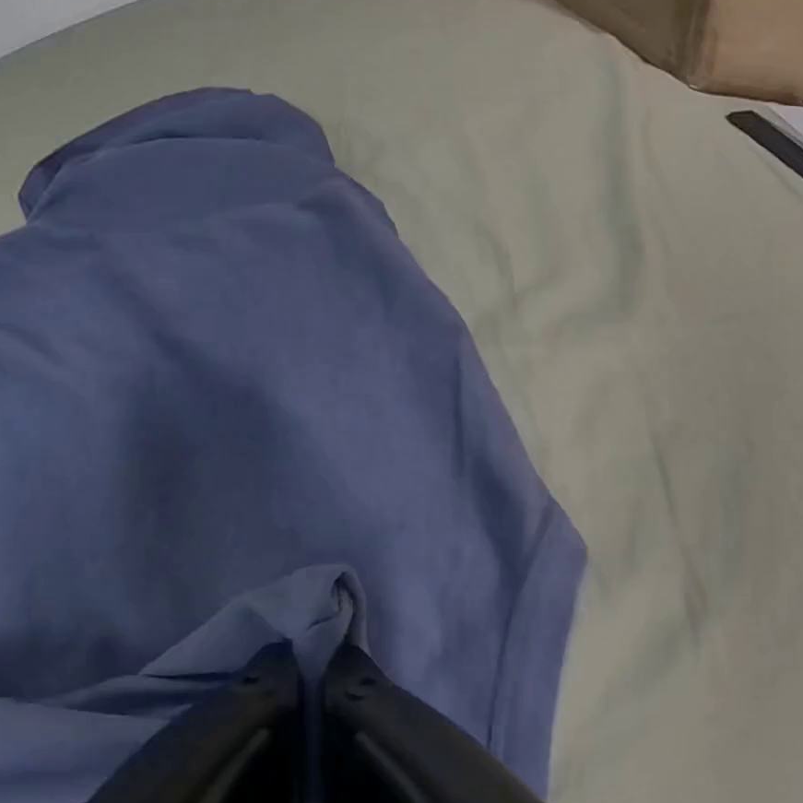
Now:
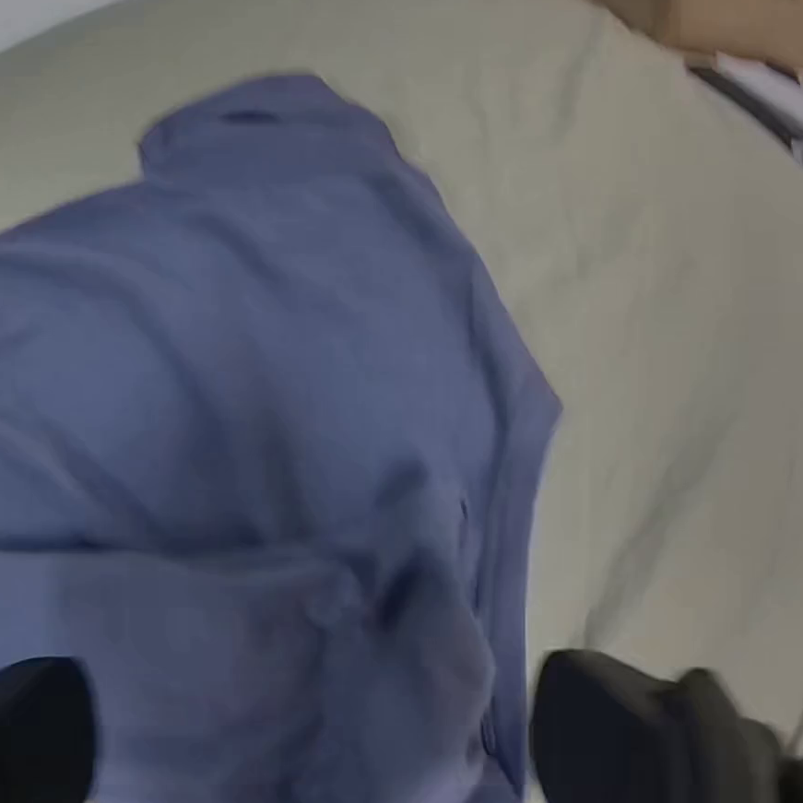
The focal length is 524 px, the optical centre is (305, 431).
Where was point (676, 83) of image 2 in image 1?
[733, 135]
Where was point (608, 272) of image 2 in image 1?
[731, 597]
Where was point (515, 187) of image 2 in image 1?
[576, 412]
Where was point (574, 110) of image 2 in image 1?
[630, 207]
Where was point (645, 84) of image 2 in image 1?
[701, 141]
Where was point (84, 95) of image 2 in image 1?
out of view
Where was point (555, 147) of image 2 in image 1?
[623, 298]
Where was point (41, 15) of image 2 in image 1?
out of view
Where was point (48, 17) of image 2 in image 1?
out of view
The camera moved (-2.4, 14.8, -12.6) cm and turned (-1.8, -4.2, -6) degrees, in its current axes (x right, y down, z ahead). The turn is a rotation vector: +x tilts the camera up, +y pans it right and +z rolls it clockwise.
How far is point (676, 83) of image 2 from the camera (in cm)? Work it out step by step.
In image 1: (733, 135)
Lens distortion: too large to triangulate
Depth by eye: about 32.6 cm
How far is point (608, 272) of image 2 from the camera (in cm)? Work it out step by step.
In image 1: (731, 597)
Lens distortion: too large to triangulate
Depth by eye: about 24.2 cm
